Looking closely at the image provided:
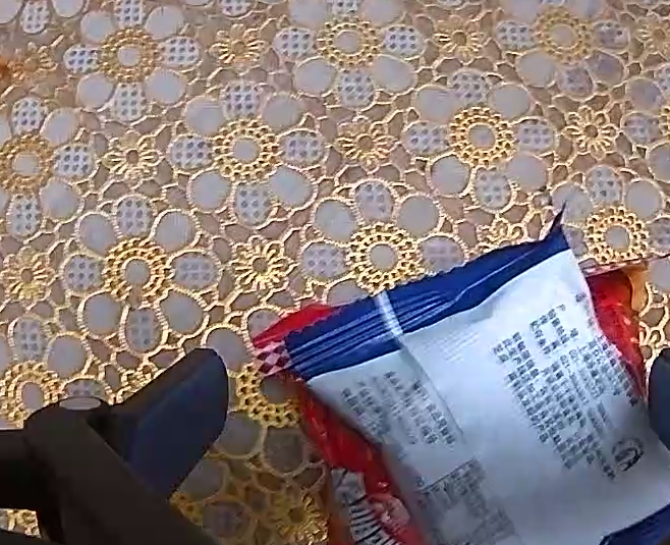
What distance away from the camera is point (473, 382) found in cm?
14.3

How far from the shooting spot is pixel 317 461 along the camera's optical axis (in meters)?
0.19

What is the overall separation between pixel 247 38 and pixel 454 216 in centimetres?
8.0

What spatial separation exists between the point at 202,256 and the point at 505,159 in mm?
87

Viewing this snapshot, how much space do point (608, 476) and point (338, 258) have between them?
0.296ft

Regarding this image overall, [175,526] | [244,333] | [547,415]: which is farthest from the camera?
[244,333]

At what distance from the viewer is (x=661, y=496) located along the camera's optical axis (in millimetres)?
145

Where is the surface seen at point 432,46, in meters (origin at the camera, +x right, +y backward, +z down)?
(0.028, -0.215, -0.066)

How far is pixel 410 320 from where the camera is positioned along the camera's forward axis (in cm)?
14.6

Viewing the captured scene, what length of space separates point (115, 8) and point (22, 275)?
8.6 cm

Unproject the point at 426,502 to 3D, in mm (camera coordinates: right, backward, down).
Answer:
(16, -142, 44)

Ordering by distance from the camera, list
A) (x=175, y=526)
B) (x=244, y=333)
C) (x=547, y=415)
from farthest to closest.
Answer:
1. (x=244, y=333)
2. (x=547, y=415)
3. (x=175, y=526)

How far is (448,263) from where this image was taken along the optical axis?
200mm

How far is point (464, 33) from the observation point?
0.710 feet

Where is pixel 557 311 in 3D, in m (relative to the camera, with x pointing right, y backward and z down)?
(0.043, -0.145, 0.008)

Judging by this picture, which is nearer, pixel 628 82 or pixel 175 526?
pixel 175 526

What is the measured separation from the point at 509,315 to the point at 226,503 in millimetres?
90

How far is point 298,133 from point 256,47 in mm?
31

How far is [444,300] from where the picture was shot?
0.480 feet

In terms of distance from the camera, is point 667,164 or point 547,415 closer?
point 547,415

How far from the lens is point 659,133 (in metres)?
0.21

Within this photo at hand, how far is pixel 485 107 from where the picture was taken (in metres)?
0.21

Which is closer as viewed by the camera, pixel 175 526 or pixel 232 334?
pixel 175 526
